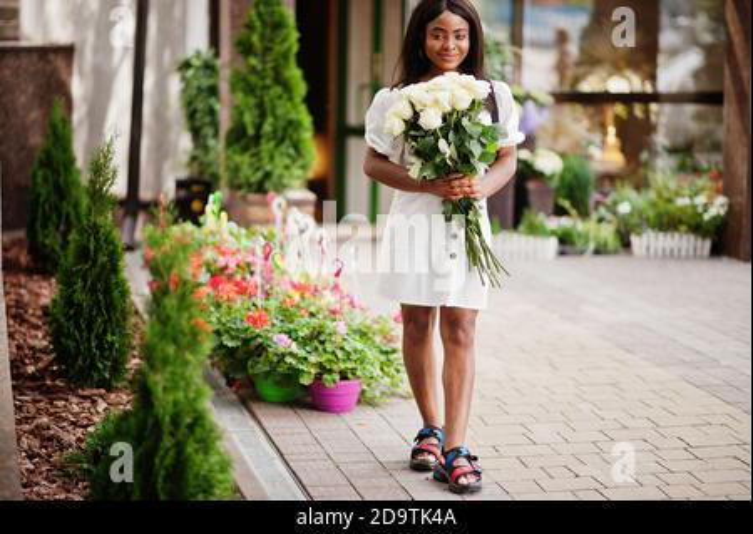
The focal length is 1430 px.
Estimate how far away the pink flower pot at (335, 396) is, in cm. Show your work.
Opposite edges: (309, 396), (360, 395)
Physical span ≈ 25.3 cm
Span in pixels = √((360 - 309)² + (396 - 395)²) = 51 px
Distance from the camera = focal length × physical span / span in pixels = 1430 × 25.3 / 51 = 709.4 cm
